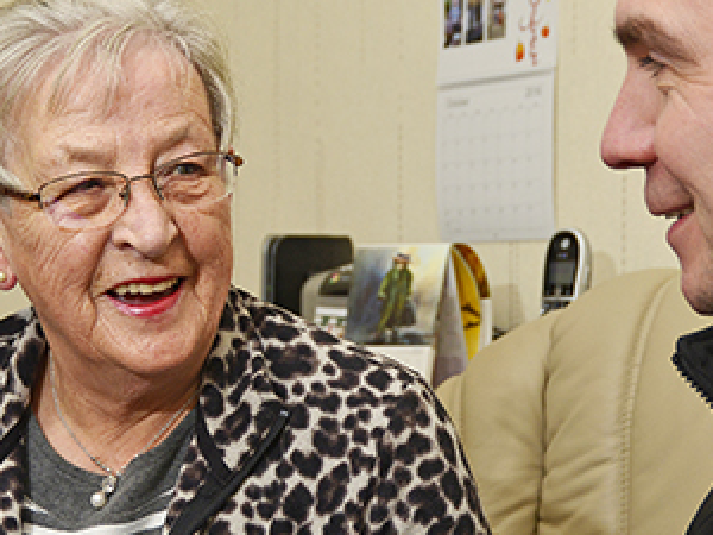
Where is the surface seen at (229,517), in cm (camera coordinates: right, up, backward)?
(-11, -21, -134)

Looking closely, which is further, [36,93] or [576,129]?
[576,129]

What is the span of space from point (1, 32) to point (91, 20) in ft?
0.26

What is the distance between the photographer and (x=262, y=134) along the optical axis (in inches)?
146

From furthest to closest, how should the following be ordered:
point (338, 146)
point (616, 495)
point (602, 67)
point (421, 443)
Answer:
point (338, 146), point (602, 67), point (616, 495), point (421, 443)

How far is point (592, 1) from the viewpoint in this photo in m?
2.70

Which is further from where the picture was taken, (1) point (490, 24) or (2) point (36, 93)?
(1) point (490, 24)

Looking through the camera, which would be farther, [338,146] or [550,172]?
[338,146]

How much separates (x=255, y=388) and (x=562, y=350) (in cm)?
86

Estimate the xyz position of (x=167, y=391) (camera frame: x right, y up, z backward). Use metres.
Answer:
(-0.17, -0.11, -1.44)

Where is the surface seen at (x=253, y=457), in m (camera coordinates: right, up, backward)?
(-0.09, -0.16, -1.36)

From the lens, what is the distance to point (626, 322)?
2113 mm

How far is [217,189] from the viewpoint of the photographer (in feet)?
4.81

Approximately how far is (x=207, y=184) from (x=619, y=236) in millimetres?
1291

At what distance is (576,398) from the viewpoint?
2.12m

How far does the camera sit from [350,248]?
3.16 m

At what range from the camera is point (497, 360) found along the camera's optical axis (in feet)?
7.53

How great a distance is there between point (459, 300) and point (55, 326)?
128 centimetres

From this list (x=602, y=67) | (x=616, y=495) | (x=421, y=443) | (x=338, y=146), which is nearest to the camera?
(x=421, y=443)

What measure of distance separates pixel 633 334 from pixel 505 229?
812 millimetres

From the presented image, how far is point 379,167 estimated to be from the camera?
3.28 meters

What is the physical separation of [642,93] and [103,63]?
2.00 ft

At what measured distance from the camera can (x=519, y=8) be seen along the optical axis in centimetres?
286
